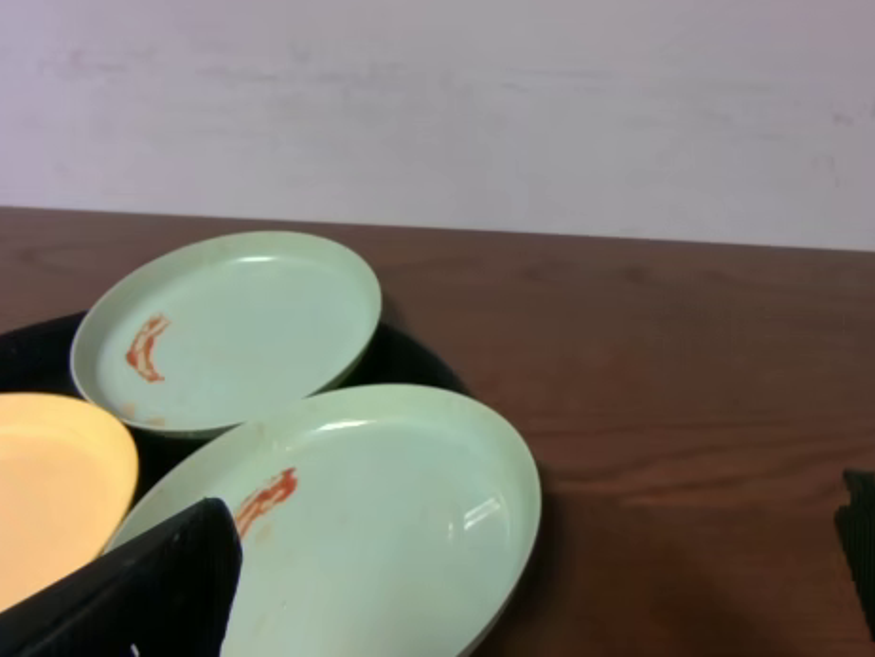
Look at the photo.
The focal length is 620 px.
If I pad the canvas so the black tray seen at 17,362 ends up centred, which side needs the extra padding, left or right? left
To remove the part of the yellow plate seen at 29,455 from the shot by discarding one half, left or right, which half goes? left
